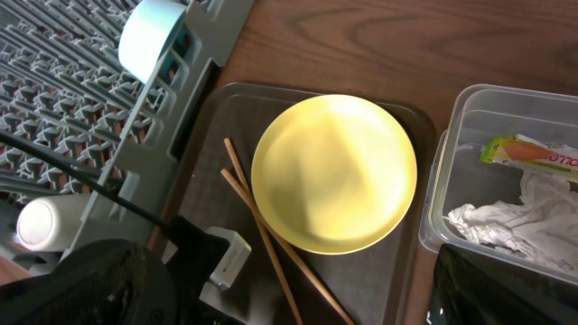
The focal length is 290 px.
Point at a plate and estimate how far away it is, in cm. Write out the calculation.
Location: (334, 171)
Edges: (276, 232), (392, 116)
Size in pixels = sqrt((392 - 276)^2 + (232 - 116)^2) = 164 px
True size ≈ 18.6 cm
Distance from the camera = focal length * true size / size in pixels = 290 * 18.6 / 164 = 32.9 cm
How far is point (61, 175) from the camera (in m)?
0.44
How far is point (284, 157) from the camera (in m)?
0.37
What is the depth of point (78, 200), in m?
0.35
